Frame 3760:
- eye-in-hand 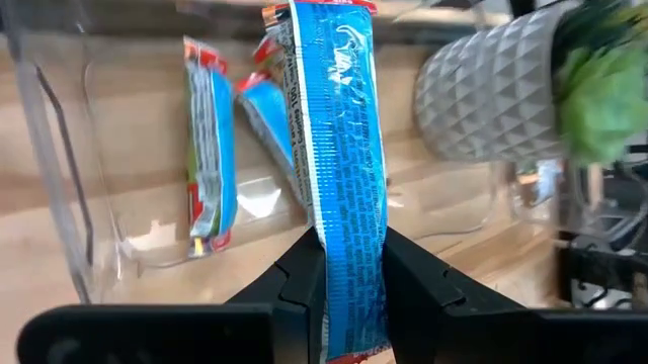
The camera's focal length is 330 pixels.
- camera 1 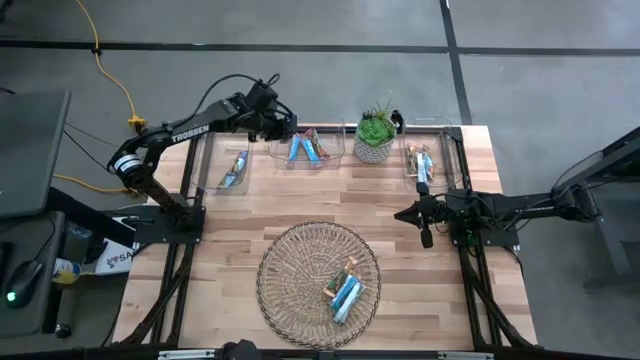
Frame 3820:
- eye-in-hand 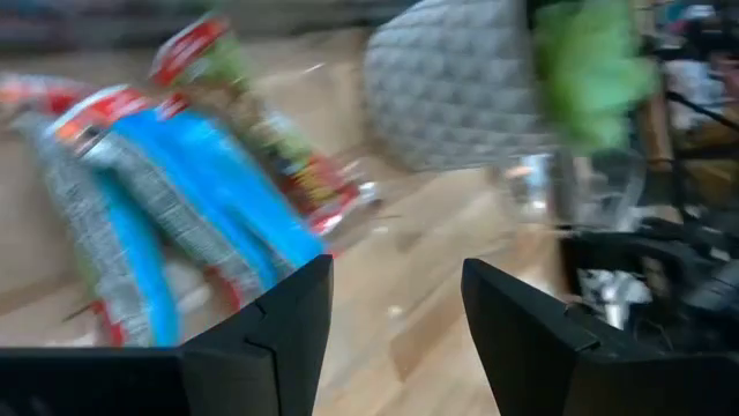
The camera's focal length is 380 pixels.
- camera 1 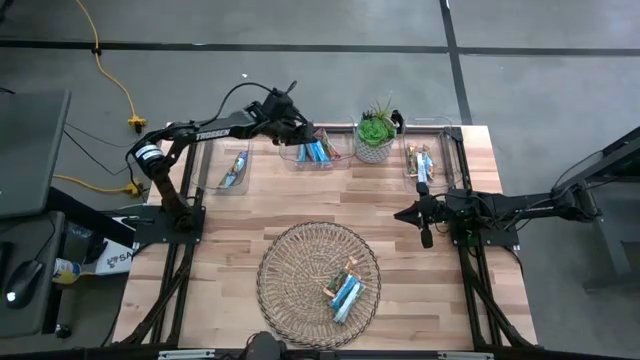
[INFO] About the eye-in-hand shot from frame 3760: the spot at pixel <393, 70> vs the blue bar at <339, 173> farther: the spot at pixel <393, 70>
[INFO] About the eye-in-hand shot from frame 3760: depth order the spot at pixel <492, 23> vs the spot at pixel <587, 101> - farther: the spot at pixel <492, 23>
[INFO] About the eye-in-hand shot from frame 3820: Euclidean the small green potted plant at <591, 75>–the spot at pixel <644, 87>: 0.068 metres
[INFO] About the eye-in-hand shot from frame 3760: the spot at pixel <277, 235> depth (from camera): 0.266 metres
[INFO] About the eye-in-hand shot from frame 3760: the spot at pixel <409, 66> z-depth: 0.338 metres
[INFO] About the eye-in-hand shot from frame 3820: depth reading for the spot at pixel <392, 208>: 0.302 metres
